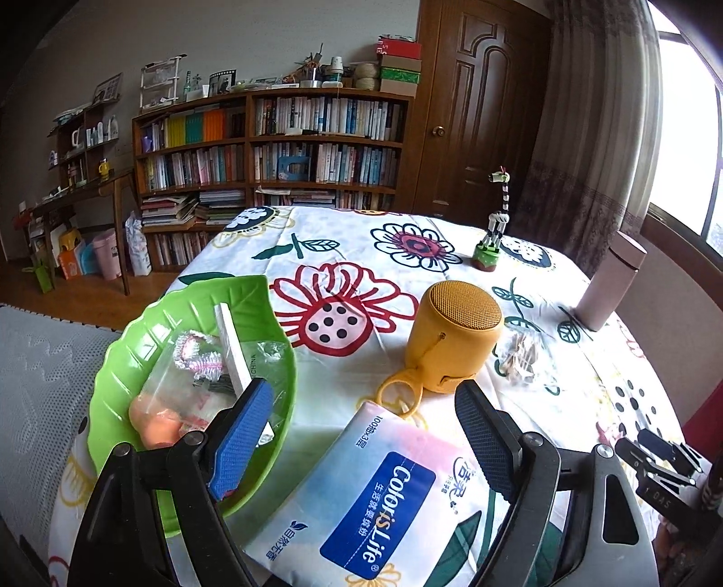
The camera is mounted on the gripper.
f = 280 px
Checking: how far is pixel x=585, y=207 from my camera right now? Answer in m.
0.998
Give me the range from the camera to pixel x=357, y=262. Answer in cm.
38.3
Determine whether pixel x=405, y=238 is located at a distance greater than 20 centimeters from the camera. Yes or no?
yes
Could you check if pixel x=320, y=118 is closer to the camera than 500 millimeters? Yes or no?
no
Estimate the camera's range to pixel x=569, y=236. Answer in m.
1.125
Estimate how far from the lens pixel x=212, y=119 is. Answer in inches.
43.0
